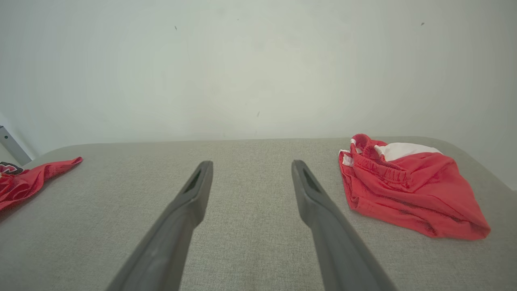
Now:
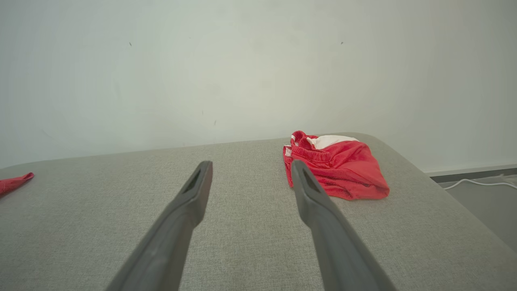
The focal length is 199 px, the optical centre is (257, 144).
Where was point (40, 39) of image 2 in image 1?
[91, 24]
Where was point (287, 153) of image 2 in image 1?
[346, 162]
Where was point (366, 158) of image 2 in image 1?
[453, 179]
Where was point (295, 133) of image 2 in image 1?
[356, 136]
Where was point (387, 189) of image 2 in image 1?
[486, 229]
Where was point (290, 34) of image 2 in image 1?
[355, 12]
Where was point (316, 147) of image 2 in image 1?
[386, 158]
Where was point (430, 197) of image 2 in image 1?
out of view
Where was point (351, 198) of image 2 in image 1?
[434, 235]
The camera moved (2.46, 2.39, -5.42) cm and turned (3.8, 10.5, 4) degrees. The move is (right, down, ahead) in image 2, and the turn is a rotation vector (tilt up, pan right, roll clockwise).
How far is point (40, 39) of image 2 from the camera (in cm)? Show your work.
Same point in image 1: (91, 24)
Lens distortion: too large to triangulate
Estimated depth: about 49.1 cm
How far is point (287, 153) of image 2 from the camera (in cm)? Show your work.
Same point in image 1: (346, 162)
Lens distortion: small
Corrected for the turn = (346, 162) rotated by (-3.8, -10.5, -4) degrees = (307, 169)
Parallax in x = 307 - 287 = 20 px
Pixels from centre = 307 - 257 = 50 px
Depth = (focal length * move right - pixels from centre * move ahead) / parallax = (199 * 2.46 - 50 * (-5.42)) / 20 = (489.54 - (-271)) / 20 = 760.54 / 20 = 38.0 cm
